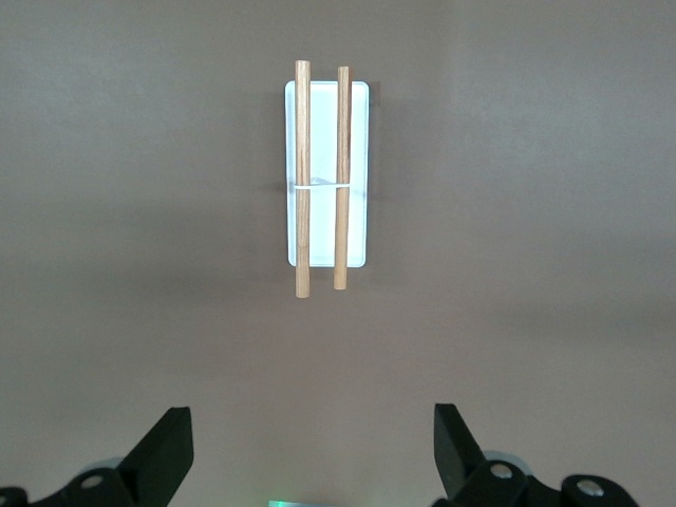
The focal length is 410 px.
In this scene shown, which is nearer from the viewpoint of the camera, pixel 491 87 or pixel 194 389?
pixel 491 87

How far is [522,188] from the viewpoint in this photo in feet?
1.779

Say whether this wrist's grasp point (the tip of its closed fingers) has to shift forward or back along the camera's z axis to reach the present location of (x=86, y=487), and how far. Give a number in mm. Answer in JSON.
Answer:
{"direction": "back", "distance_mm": 64}

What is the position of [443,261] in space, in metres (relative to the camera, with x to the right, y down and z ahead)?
(0.141, 0.005, 0.566)

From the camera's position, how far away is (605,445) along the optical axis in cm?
63.0

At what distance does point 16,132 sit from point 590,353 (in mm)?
851

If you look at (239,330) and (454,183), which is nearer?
(454,183)

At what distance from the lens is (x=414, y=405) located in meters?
0.619

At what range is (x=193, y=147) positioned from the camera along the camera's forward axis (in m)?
0.534

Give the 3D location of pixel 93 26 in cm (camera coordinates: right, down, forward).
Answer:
(-30.7, -28.6, 50.2)

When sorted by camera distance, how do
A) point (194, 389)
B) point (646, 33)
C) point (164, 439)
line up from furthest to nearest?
1. point (194, 389)
2. point (646, 33)
3. point (164, 439)

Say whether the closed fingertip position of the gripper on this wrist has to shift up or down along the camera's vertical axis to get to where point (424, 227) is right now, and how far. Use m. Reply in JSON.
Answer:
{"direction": "up", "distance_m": 0.104}

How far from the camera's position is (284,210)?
1.814ft

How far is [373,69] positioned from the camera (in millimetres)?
510

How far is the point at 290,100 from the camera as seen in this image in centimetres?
51.5

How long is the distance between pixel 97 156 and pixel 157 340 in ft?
0.879

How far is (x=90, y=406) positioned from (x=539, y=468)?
0.707 m

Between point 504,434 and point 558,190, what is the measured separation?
0.375 m

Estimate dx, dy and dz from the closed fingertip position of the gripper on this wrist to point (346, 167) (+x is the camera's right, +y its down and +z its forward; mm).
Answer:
(17, -161, 283)

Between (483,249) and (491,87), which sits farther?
(483,249)

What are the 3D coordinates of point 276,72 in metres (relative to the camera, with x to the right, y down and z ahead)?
(-0.082, -0.233, 0.512)

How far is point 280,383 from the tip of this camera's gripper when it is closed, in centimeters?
47.3

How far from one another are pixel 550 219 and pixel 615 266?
118 millimetres

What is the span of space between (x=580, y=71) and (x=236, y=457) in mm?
733

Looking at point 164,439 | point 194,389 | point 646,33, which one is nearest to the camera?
point 164,439

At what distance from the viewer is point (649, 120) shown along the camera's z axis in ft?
1.708

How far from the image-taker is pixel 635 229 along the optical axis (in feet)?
1.813
